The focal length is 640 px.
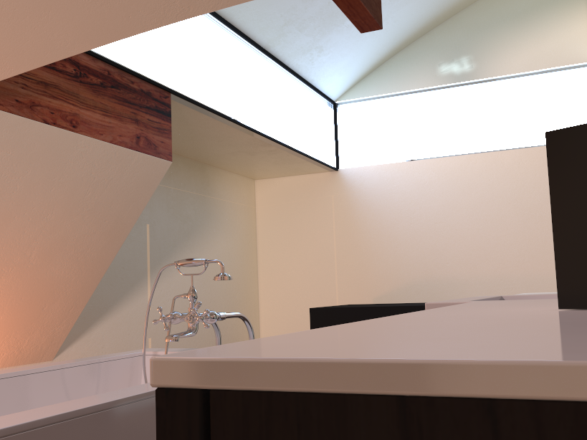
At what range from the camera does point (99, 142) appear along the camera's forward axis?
276 centimetres

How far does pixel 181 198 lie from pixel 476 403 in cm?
459

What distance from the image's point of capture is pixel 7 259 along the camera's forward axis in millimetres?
2728

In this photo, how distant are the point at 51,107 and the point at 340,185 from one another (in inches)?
127

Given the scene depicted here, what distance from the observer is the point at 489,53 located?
5.09m

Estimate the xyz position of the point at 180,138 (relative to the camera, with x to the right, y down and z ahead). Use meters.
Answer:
(-0.74, -0.53, 4.22)

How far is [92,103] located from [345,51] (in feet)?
8.76

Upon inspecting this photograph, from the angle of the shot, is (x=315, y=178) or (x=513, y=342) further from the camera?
(x=315, y=178)

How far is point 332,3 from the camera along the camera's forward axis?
4349 mm

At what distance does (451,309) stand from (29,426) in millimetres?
864

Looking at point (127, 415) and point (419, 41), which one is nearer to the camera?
point (127, 415)

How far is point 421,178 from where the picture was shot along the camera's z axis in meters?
5.16

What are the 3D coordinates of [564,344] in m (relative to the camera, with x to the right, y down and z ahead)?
(0.10, 0.05, 0.24)

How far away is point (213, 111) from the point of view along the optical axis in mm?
3646

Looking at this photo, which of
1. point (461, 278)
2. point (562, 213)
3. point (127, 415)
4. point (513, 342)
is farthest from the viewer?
point (461, 278)

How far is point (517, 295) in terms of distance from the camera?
1.49 meters

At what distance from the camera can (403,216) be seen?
17.0 feet

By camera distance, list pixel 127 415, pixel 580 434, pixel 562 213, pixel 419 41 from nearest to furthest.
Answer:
pixel 580 434, pixel 562 213, pixel 127 415, pixel 419 41

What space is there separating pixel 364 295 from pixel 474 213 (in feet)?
3.65

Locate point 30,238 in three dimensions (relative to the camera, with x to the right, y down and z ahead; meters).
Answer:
(-1.13, 0.08, 2.76)

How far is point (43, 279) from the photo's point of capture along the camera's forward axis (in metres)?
2.98

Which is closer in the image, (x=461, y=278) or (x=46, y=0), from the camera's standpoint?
(x=46, y=0)

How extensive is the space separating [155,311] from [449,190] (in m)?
2.46
